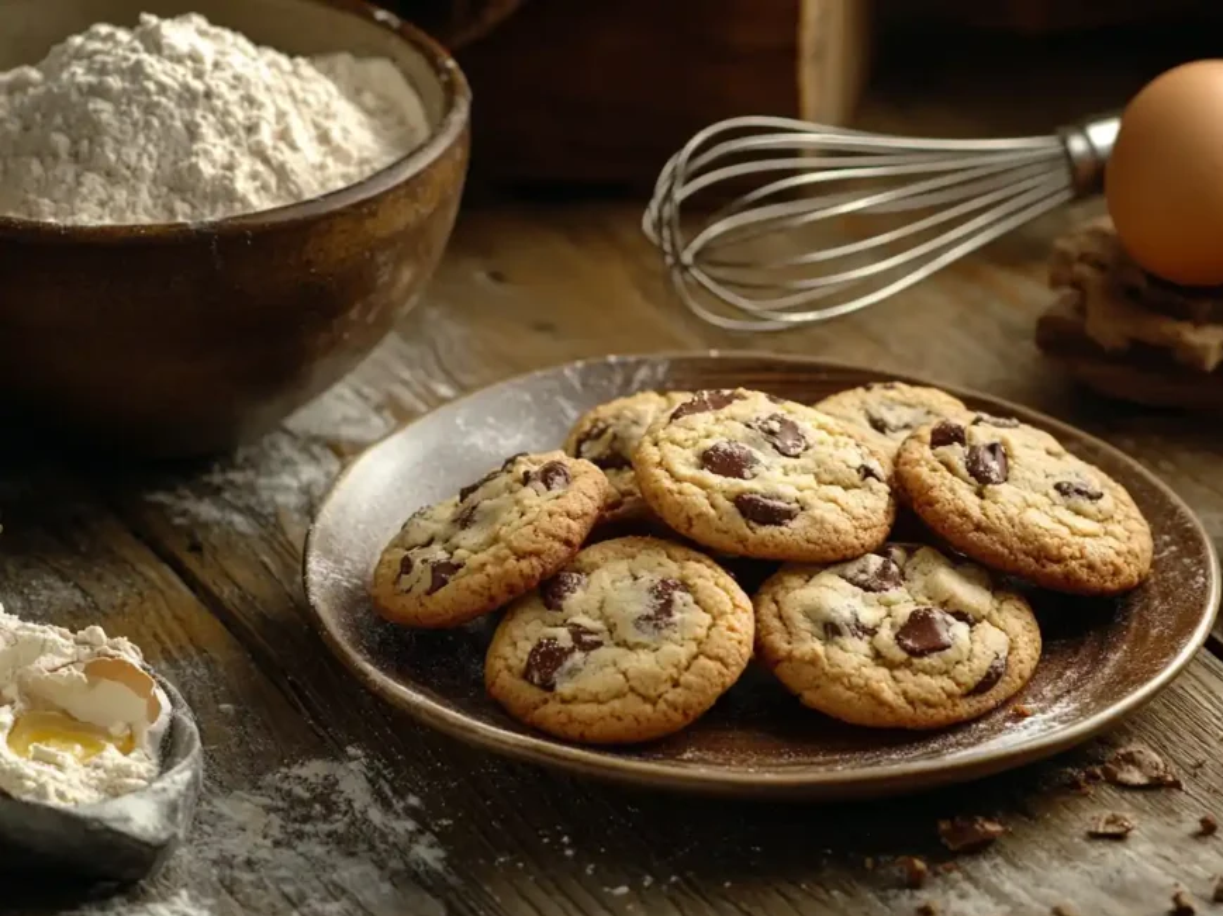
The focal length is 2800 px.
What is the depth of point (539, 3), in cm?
92.1
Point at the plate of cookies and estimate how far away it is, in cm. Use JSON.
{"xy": [760, 577], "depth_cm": 68.6}
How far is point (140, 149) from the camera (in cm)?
73.1
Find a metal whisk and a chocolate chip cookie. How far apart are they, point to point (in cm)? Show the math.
Metal whisk: pixel (856, 208), depth ≈ 84.9 cm
Chocolate chip cookie: pixel (897, 639), depth ≈ 65.3 cm
Difference across the image ≈ 11.9 cm
Depth difference = 84.9 - 65.3 = 19.6 cm
Total distance = √(difference across the image² + depth difference²) = √(11.9² + 19.6²) = 22.9 cm
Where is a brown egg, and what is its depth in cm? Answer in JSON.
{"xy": [1209, 173], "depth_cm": 77.5}
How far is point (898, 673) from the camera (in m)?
0.65
